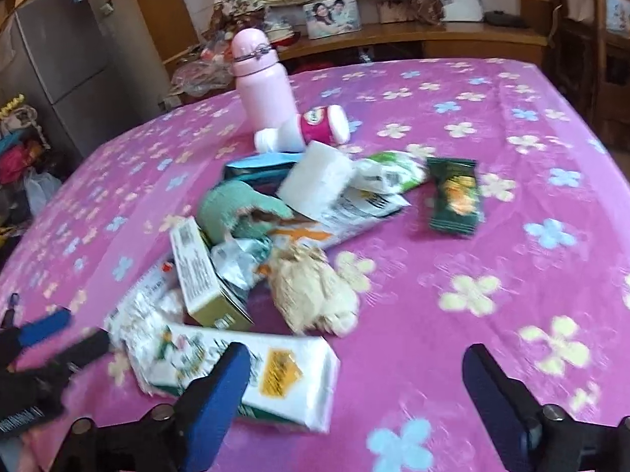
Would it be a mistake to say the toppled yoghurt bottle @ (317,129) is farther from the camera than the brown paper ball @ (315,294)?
No.

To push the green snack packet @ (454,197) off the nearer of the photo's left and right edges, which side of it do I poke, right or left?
Left.

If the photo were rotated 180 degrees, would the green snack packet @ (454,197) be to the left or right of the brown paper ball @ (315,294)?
Left.

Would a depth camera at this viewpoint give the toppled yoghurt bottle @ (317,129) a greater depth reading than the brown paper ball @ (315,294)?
Yes.

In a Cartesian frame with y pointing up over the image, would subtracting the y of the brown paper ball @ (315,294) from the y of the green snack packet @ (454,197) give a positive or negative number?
Positive.

